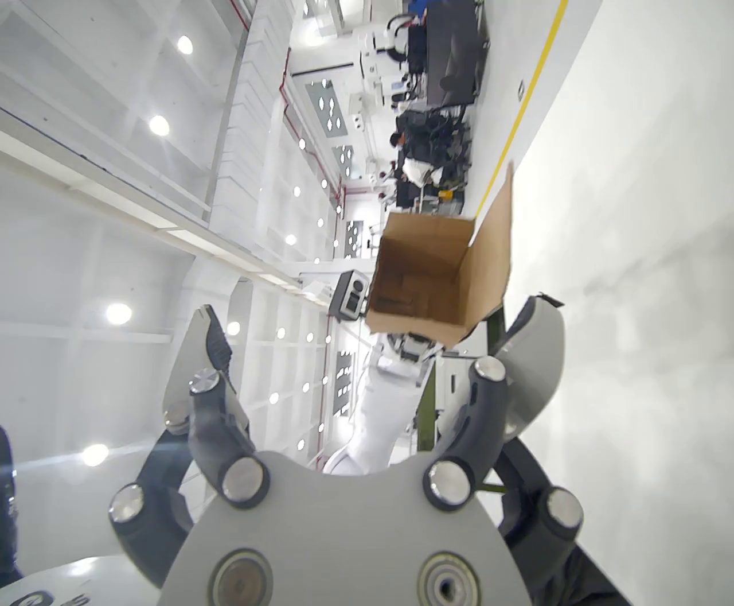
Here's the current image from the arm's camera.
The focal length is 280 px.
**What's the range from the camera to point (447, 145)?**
About 401.4 cm from the camera.

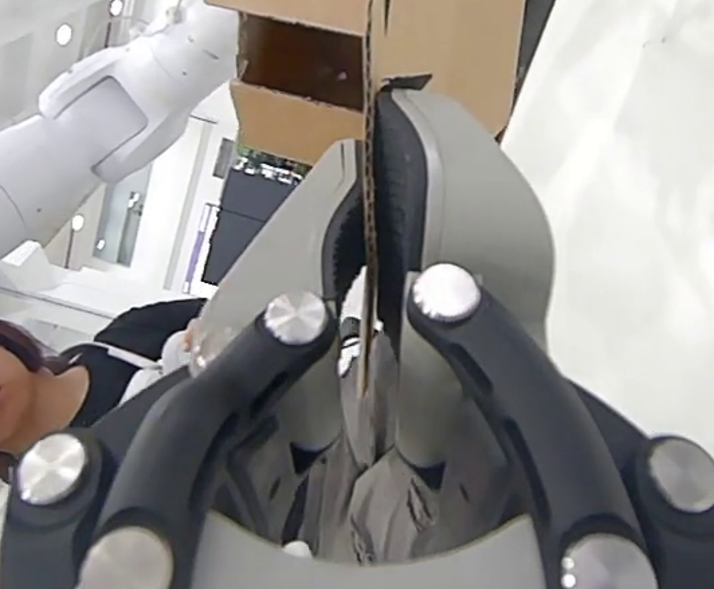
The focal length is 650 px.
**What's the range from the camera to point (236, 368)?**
About 8.2 cm from the camera.

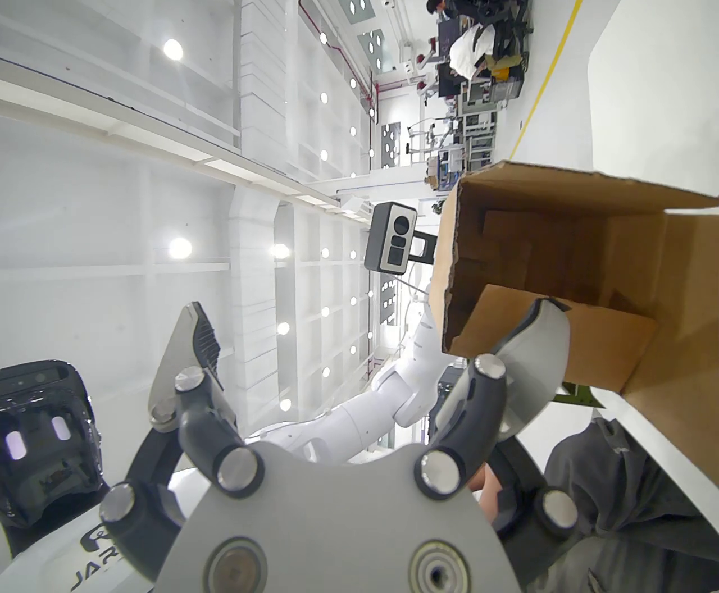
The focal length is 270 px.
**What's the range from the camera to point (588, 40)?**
About 137.9 cm from the camera.

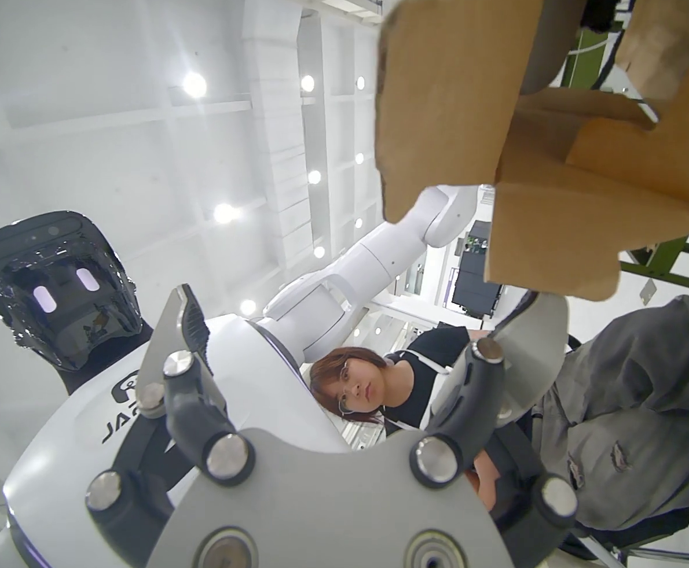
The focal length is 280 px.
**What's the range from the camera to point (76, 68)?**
About 262.9 cm from the camera.

